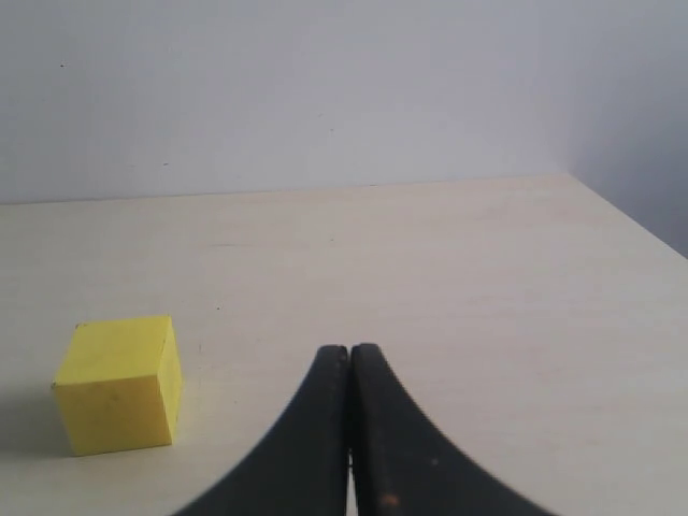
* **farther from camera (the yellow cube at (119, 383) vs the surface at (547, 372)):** The surface at (547, 372)
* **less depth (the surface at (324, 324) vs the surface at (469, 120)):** The surface at (324, 324)
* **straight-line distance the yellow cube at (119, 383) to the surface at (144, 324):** 48 millimetres
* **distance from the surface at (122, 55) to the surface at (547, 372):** 525 millimetres
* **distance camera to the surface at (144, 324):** 337 millimetres
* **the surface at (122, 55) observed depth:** 581 millimetres
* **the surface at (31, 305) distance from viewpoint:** 453 millimetres
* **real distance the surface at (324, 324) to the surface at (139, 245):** 238 millimetres
